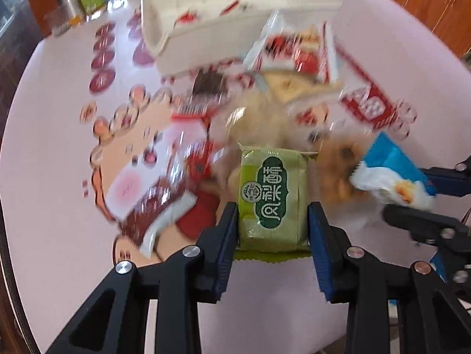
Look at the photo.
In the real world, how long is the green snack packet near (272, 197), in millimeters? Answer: 55 mm
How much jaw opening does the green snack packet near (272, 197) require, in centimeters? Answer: 4 cm
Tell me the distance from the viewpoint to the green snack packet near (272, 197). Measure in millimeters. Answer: 115 mm
